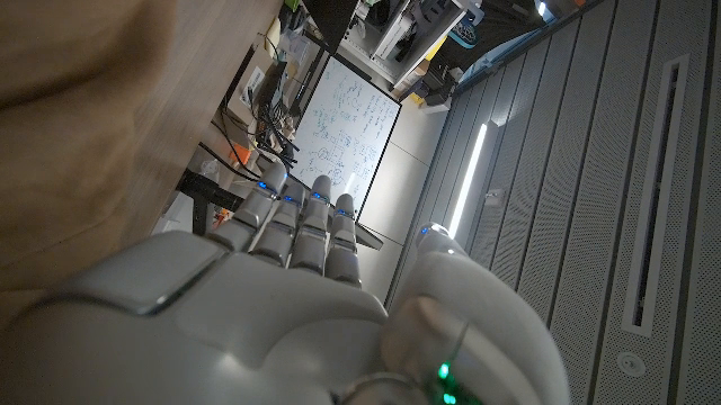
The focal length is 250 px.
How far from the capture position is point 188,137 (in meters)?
0.422

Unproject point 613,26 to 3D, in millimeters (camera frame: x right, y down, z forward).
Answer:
(1595, -1042, 1545)

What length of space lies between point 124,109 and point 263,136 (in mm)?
696

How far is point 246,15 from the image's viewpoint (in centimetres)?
43.1

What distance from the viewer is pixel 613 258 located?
110.3 cm

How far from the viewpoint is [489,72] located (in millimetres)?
2445

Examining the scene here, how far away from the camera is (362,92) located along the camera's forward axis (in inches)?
86.52

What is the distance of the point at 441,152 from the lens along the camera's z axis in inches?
103.07

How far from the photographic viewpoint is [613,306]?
1042 millimetres

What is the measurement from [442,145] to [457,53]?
2.597ft

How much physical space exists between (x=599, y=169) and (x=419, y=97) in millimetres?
1633

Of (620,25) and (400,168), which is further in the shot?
(400,168)

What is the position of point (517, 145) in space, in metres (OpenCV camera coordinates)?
(1.173, -0.421, 1.806)

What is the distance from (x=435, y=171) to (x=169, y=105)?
249.2 cm

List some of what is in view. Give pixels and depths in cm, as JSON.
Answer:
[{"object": "jacket", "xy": [79, 124], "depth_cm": 10.5}]

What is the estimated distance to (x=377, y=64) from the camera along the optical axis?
232.7 centimetres

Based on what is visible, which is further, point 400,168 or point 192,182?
point 400,168

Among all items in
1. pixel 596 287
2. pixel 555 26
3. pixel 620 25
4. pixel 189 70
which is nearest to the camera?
pixel 189 70
